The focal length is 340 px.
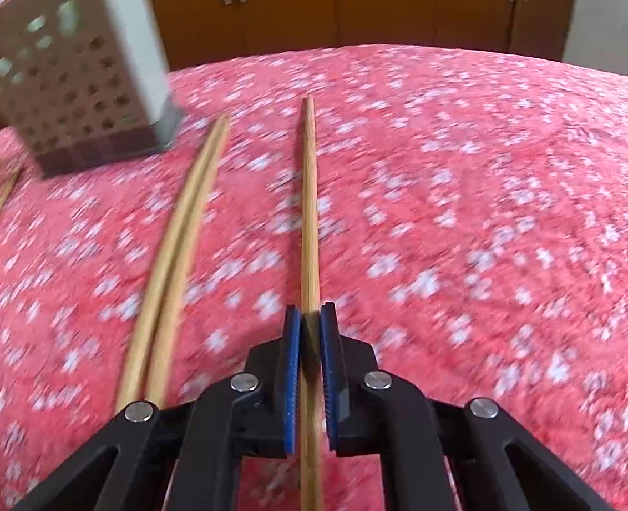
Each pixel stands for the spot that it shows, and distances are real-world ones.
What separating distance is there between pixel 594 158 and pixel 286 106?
238mm

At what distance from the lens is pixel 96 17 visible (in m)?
0.122

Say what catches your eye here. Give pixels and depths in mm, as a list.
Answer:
- red floral tablecloth (533, 229): 150 mm

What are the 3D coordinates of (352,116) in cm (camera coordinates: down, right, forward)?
(-9.2, 2.6, 21.5)

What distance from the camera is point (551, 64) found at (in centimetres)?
28.6

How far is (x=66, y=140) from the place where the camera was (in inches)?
7.38

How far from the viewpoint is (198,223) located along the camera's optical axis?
0.546 ft

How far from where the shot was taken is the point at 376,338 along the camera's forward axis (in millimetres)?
128

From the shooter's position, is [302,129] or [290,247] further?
[302,129]

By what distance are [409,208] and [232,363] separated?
0.359ft

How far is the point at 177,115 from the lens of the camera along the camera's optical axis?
0.225 meters

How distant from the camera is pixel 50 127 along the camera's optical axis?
17.6 centimetres

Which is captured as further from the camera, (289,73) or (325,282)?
(289,73)

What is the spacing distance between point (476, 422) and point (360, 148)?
165 millimetres

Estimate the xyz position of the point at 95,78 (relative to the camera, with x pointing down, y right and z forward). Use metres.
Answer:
(-0.104, -0.133, 0.155)

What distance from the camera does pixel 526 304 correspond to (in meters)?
0.127

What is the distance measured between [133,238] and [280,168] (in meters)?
0.090

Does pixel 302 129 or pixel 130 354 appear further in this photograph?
pixel 302 129
